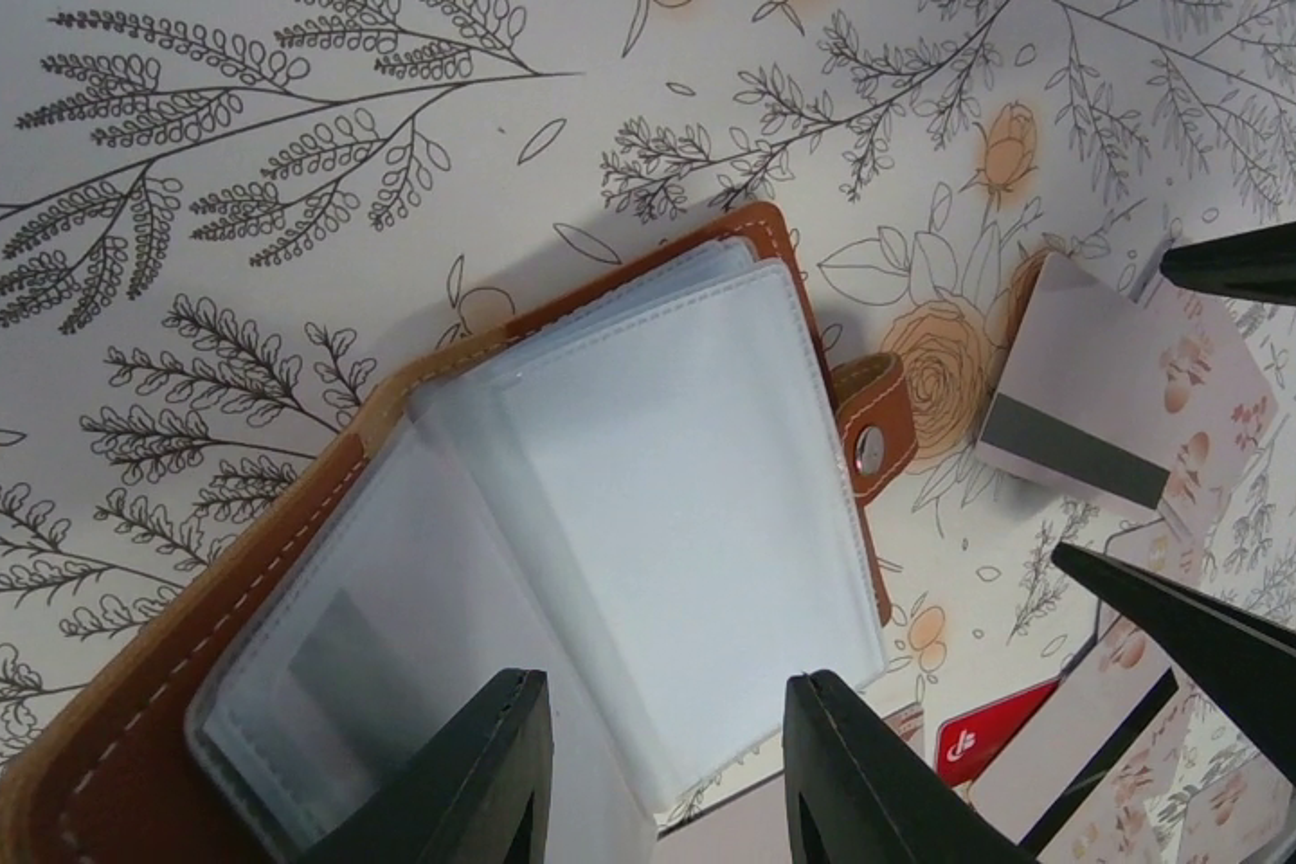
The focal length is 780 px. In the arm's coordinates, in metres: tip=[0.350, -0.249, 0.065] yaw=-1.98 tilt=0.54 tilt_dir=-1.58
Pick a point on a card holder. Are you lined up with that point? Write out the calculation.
Card holder: pixel (105, 796)
Going straight down, the gripper lands at: (550, 586)
Gap right in the picture ≈ -0.055 m
Gap up in the picture ≈ 0.012 m (measured in the arm's xy plane; from this camera angle, the point appears below the landing spot)
Picture right, in the arm's axes = (cos(yaw), sin(yaw)) = (cos(-1.98), sin(-1.98)) = (-0.398, -0.917)
Picture up, in the arm's axes = (-sin(yaw), cos(yaw)) = (0.917, -0.398)
Move = gap right × picture right + gap up × picture up = -0.055 × (-0.398, -0.917) + 0.012 × (0.917, -0.398) = (0.033, 0.046) m
Goal = tip + move = (0.350, -0.249) + (0.033, 0.046) = (0.383, -0.203) m
Distance to move = √(0.033² + 0.046²) = 0.057 m
Lined up (within 0.02 m)? 0.057 ≥ 0.02, so no
